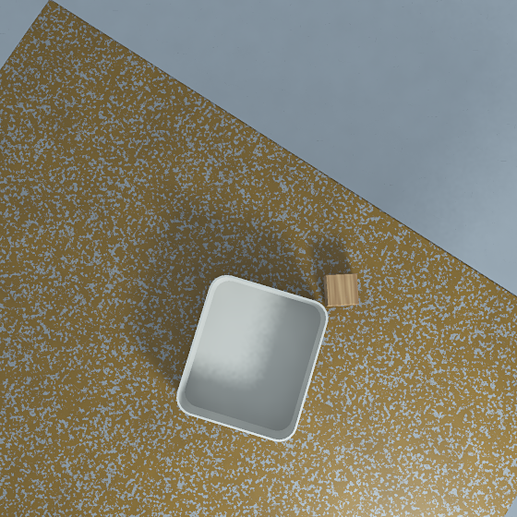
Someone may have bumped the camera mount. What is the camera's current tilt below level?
85°
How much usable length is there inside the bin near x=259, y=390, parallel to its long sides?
0.14 m
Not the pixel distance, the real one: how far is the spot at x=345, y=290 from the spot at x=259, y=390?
0.15 m
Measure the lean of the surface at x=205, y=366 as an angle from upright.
90°
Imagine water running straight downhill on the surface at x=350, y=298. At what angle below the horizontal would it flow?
0°
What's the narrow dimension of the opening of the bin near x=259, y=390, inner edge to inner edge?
0.12 m
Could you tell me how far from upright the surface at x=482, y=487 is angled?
90°
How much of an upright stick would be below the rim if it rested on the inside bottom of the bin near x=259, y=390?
0.06 m
